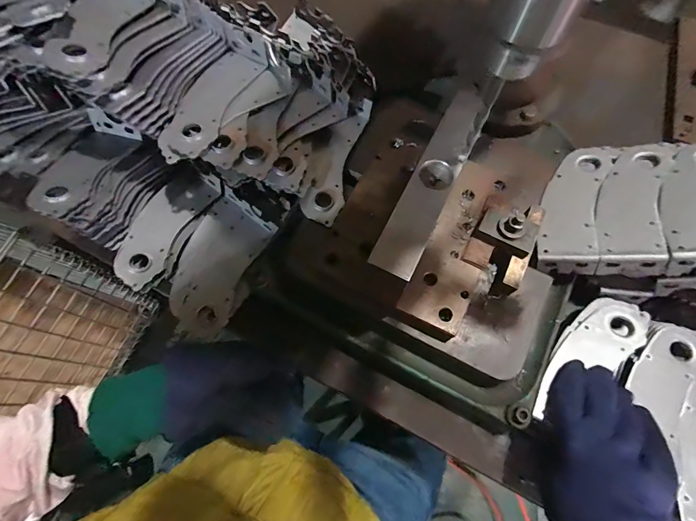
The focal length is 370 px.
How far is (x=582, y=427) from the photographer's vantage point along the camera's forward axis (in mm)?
358

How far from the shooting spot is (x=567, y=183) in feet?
1.54

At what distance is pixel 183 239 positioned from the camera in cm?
49.1

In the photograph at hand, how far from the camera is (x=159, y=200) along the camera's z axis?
497mm

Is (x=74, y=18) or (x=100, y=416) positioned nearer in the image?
(x=100, y=416)

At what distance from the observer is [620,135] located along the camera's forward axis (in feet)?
1.99

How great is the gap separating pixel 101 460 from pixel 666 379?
1.902 feet

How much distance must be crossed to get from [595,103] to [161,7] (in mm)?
674

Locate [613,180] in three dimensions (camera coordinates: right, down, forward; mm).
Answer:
(326, -98, 453)

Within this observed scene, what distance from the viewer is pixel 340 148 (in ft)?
1.60

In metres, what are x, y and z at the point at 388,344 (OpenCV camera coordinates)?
(0.050, 0.103, 0.453)

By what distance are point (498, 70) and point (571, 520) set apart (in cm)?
37.3

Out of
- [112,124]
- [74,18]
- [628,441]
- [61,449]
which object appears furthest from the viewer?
[112,124]

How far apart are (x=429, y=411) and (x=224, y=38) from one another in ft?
1.77

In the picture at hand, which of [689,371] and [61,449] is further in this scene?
[689,371]

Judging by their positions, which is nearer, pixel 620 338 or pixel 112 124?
pixel 620 338

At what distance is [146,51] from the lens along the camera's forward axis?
1.389 ft

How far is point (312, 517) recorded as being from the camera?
0.37 metres

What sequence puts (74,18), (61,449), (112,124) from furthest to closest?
(112,124), (74,18), (61,449)

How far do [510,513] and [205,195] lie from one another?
1.11 meters

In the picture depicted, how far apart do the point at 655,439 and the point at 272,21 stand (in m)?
0.71

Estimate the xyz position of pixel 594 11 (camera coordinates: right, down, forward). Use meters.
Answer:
(0.644, -0.651, 0.964)

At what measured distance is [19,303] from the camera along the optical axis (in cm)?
71.3
